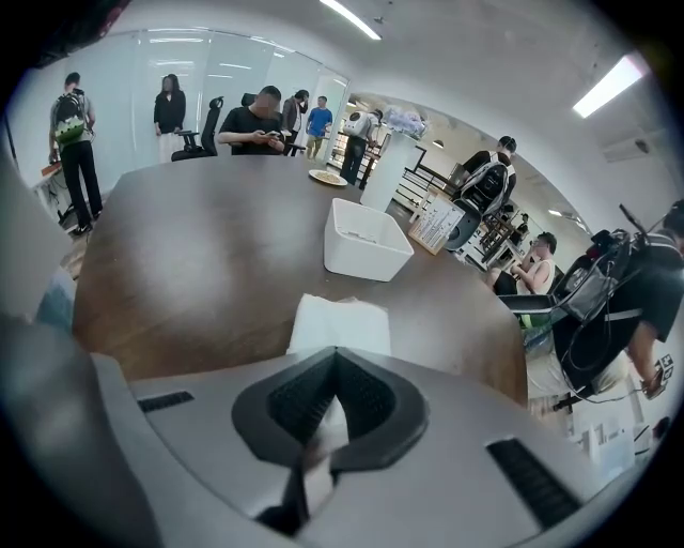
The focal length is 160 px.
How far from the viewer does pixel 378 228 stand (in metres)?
0.339

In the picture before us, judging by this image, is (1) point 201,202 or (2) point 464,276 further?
(2) point 464,276

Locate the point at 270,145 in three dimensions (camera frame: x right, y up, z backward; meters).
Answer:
(-0.584, 1.065, -1.107)

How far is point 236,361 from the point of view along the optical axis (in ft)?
0.430

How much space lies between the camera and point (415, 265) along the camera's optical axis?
1.162 ft

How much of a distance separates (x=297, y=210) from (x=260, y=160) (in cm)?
45.7

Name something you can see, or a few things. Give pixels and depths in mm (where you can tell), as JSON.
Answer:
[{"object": "dark brown desk", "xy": [193, 269], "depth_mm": 175}, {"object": "thin white paper tissue", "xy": [340, 325]}, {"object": "white rectangular plastic holder", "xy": [366, 240]}]

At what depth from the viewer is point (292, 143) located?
52.03 inches

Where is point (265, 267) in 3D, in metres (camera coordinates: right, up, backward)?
(-0.107, 0.005, -0.220)

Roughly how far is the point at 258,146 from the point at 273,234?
1.413 m

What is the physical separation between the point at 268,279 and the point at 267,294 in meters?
0.024

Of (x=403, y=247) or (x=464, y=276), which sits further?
(x=464, y=276)

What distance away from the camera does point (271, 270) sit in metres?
0.220

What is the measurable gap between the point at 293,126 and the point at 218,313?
3.325 metres

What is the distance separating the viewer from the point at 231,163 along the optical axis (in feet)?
1.537

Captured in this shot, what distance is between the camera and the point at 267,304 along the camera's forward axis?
0.184m

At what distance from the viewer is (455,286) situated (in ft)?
1.186
